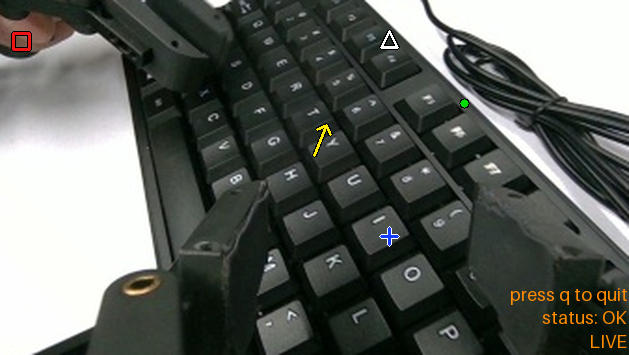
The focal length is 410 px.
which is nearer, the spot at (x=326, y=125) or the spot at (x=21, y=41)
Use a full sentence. Between the spot at (x=326, y=125) and the spot at (x=21, y=41), the one closer to the camera is the spot at (x=326, y=125).
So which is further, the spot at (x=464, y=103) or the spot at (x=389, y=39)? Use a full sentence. Comparing the spot at (x=464, y=103) with the spot at (x=389, y=39), the object at greater depth is the spot at (x=389, y=39).
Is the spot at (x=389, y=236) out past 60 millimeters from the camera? yes
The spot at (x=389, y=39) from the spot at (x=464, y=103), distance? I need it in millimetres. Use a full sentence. The 3D distance between the spot at (x=389, y=39) and the spot at (x=464, y=103) comes to 48 millimeters.
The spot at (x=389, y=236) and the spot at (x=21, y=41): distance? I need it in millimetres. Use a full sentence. The distance from the spot at (x=389, y=236) to the spot at (x=21, y=41) is 207 millimeters.
